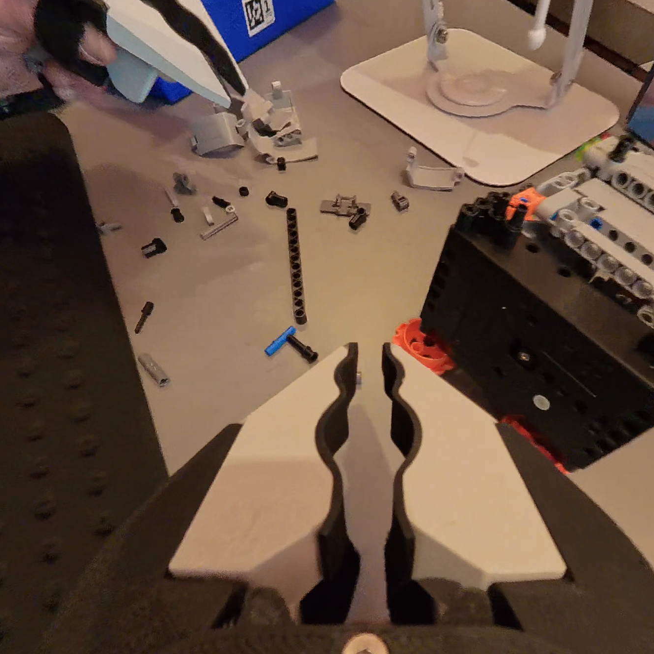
I need to know which is nearer the camera, the surface at (498, 510) or the surface at (233, 289). -> surface at (498, 510)
Where along the depth axis is the blue pin near (278, 342), counting from the camera? I need it in centimeters. Leave out the unit. -> 25.2
How far is the surface at (133, 243) from where the picture was taken? I need it in centimeters. Leave out the unit. -> 32.6
Tell me how far into the scene the surface at (608, 51) sits, measured from the camera. I need it in centimeters. Leave out the unit. -> 42.7
Guess how far the surface at (311, 349) is from the lens. I need it in centimeters. Leave out the unit. -> 24.5
